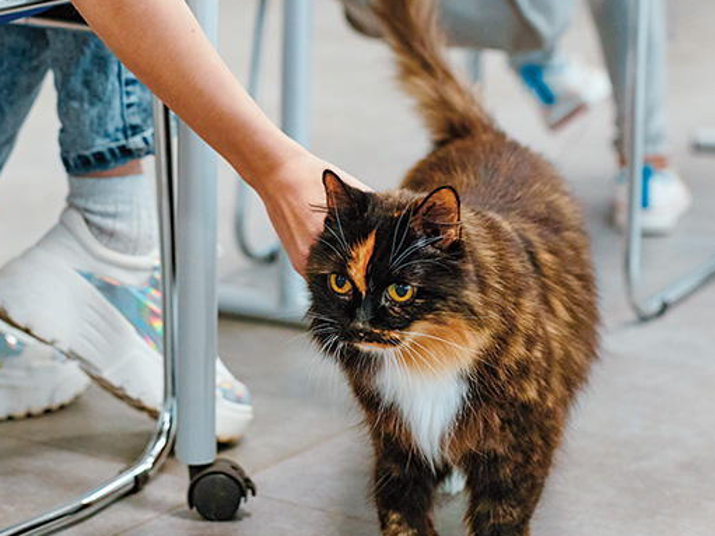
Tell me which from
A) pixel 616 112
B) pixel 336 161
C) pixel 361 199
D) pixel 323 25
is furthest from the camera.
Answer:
pixel 323 25

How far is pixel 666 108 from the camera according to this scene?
3305mm

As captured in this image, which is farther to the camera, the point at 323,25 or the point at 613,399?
the point at 323,25

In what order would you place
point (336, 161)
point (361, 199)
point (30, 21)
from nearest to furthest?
point (361, 199) < point (30, 21) < point (336, 161)

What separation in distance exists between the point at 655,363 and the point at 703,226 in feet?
2.40

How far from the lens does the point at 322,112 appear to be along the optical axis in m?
3.19

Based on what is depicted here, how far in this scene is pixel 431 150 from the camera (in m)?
1.41

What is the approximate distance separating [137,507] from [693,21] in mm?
3940

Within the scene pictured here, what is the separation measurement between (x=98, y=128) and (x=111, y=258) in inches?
5.3

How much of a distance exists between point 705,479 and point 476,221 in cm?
49

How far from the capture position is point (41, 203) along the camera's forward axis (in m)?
2.37

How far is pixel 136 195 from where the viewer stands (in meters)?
1.40

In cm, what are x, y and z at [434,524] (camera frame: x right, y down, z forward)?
(7, 22, 117)

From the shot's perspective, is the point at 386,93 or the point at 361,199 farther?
the point at 386,93

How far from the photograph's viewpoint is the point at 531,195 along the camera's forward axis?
47.9 inches

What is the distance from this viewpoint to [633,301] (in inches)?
71.8

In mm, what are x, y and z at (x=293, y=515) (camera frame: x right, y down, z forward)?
(-60, 230, 1251)

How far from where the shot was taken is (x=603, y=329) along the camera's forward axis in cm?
150

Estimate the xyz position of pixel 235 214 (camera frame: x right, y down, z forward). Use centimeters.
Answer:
(-19, -8, 206)

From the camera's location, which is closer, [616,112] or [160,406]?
[160,406]

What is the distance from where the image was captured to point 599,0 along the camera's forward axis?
2.10 meters

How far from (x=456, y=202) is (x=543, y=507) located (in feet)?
1.43

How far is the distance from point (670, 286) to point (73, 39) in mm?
995
